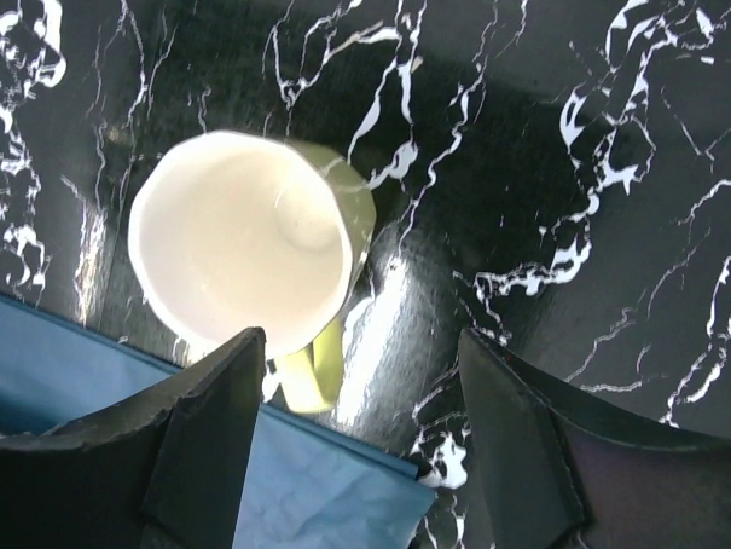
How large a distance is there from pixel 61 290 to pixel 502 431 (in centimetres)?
32.1

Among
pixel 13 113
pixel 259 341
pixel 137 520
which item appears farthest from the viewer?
pixel 13 113

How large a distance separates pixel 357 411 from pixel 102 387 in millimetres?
181

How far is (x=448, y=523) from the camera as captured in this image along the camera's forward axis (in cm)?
31.5

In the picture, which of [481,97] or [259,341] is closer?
[259,341]

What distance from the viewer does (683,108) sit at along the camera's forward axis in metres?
0.232

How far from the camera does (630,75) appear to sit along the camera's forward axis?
0.762ft

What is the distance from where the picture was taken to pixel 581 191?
0.819ft

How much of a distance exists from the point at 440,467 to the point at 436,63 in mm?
242

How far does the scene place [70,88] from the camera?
282 mm

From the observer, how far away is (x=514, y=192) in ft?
0.839

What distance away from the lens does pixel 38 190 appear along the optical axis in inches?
11.91

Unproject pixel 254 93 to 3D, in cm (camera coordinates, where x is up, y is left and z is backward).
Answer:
(10.1, 6.2, -26.5)

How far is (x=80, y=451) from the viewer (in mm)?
55

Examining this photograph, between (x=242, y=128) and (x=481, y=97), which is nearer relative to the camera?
(x=481, y=97)

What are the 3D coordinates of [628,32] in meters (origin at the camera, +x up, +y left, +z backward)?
(0.118, -0.128, -0.228)

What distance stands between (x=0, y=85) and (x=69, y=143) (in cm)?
5.4

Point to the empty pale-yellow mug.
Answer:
(247, 241)
